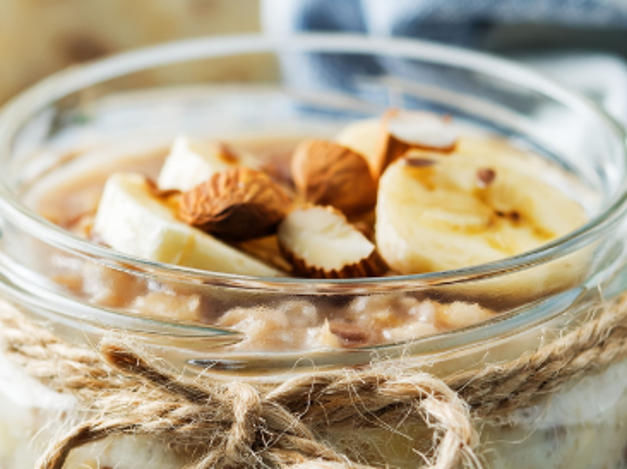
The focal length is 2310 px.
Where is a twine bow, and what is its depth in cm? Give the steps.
Location: (261, 437)
Edge pixels: (41, 457), (470, 427)
Span in the image = √((470 − 41)² + (457 − 427)²) = 430 px
Actual span ≈ 5.2 cm
Distance = focal length × actual span ÷ span in the image = 2310 × 5.2 ÷ 430 = 27.9 cm
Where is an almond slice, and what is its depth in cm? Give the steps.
Location: (235, 204)
Edge pixels: (179, 207), (292, 201)
Span in the image = √((292 − 179)² + (207 − 201)²) = 113 px
Actual span ≈ 1.4 cm
Distance = focal length × actual span ÷ span in the image = 2310 × 1.4 ÷ 113 = 28.6 cm
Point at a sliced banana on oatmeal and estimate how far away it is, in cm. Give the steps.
Location: (466, 211)
Edge pixels: (377, 216), (579, 204)
Span in the image = √((579 − 377)² + (216 − 204)²) = 202 px
Actual span ≈ 2.6 cm
Distance = focal length × actual span ÷ span in the image = 2310 × 2.6 ÷ 202 = 29.7 cm
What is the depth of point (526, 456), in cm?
28.6
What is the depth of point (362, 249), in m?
0.291
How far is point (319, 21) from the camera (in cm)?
42.0
